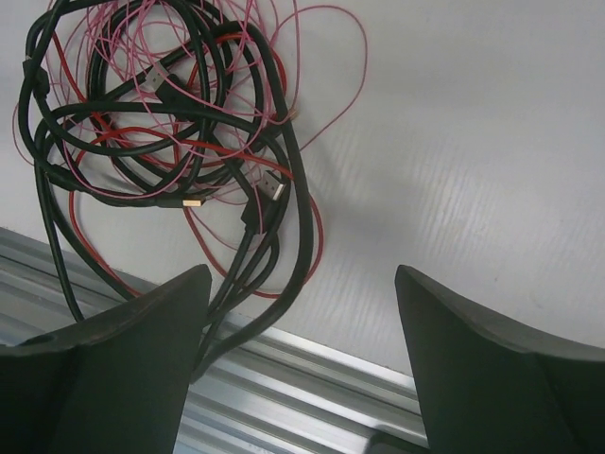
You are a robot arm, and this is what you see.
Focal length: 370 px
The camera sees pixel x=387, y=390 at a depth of 27.4 cm.
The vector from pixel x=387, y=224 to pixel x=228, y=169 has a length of 11.8 cm.
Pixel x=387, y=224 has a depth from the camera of 25.6 cm.
